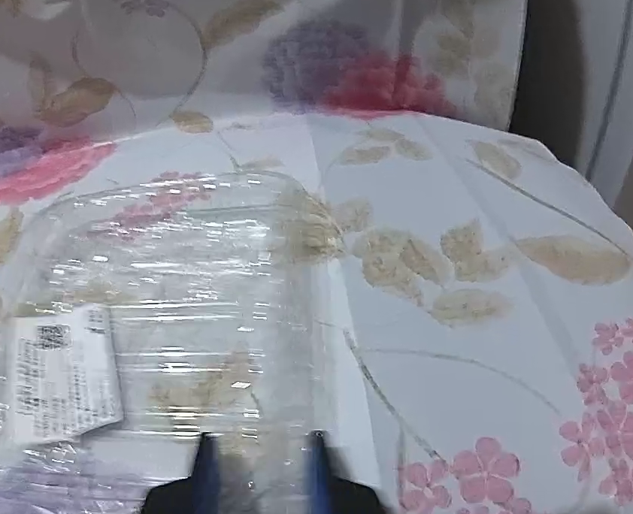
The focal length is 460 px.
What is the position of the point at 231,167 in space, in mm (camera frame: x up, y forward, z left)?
(51, 258, 47)

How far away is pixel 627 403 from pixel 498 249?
83mm

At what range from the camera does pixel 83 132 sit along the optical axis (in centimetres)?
31.9

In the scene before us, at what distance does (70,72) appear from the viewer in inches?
11.35

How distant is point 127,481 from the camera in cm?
11.7

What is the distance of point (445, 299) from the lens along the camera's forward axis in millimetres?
167

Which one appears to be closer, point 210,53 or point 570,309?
point 570,309

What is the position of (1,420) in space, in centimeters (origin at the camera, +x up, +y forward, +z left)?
(-5.5, 13.0, 11.3)

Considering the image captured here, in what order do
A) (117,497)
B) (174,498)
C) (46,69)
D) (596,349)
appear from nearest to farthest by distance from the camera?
1. (174,498)
2. (117,497)
3. (596,349)
4. (46,69)

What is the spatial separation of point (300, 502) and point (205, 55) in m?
0.292

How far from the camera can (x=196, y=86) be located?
1.044 feet

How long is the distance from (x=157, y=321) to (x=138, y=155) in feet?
0.513

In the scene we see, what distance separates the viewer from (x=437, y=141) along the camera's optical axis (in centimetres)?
26.3

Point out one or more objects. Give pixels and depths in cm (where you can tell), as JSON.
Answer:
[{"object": "white printed label", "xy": [67, 379], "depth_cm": 14.6}, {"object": "clear plastic food tray", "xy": [172, 303]}]

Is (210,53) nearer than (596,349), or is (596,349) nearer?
(596,349)

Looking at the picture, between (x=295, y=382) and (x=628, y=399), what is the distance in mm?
115

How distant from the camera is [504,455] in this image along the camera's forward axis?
11.9 centimetres

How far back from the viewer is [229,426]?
133mm
